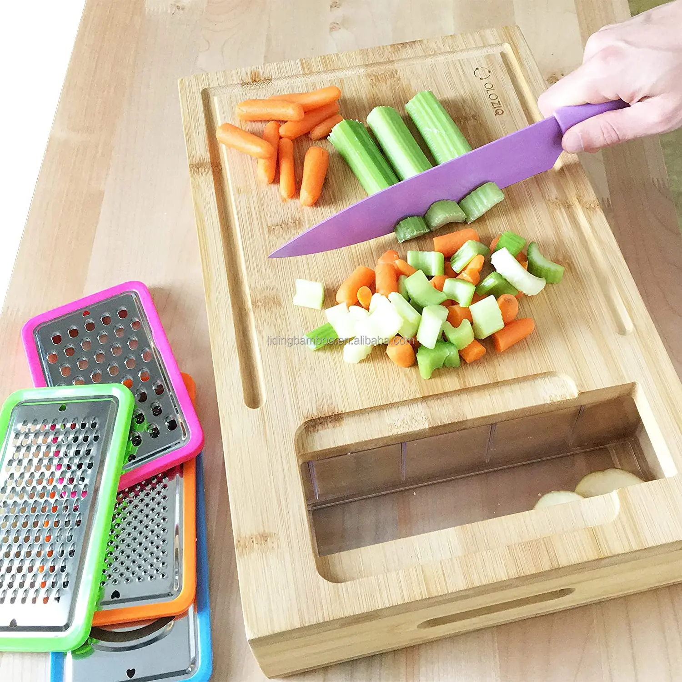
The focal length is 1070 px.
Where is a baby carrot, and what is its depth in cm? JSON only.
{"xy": [312, 97], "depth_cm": 78.4}
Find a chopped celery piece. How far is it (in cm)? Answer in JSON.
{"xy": [362, 155], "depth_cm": 76.3}
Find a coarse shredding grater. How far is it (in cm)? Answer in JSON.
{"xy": [124, 359], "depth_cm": 75.5}
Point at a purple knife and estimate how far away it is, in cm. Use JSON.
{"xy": [448, 181], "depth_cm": 72.7}
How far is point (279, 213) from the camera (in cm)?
75.9
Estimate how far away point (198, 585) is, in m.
0.700
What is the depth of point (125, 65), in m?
0.944
